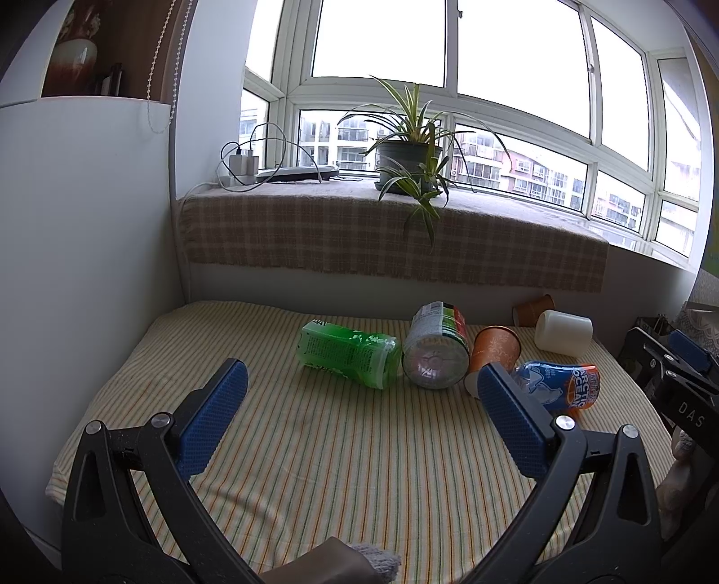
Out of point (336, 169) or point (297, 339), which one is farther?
point (336, 169)

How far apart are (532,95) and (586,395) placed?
1.388 m

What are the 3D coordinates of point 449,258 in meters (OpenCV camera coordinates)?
(0.154, -0.046, 0.465)

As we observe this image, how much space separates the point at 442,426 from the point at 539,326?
265 mm

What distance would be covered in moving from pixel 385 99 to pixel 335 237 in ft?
2.834

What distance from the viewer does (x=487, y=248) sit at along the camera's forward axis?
1.491 feet

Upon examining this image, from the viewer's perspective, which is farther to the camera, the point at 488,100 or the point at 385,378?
the point at 488,100

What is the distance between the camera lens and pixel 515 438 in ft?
0.227

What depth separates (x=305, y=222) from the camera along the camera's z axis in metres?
0.450

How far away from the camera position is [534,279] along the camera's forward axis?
0.475 meters

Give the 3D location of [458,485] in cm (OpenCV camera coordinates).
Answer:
(9.2, 18.9, 19.8)

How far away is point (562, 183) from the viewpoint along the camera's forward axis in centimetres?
108.9

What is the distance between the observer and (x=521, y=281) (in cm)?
47.8

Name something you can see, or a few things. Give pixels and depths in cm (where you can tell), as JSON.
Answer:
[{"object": "brown cup", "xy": [530, 309], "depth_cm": 47.4}, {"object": "blue bottle", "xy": [557, 386], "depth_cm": 24.8}, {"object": "white cup", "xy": [563, 330], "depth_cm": 36.2}, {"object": "orange paper cup", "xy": [493, 351], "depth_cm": 30.5}, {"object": "green bottle", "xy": [348, 352], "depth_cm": 30.5}, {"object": "potted plant", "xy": [407, 161]}]

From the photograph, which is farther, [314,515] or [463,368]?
[463,368]

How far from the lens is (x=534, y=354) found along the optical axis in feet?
1.271

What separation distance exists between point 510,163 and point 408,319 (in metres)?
1.054

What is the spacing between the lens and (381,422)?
10.77 inches
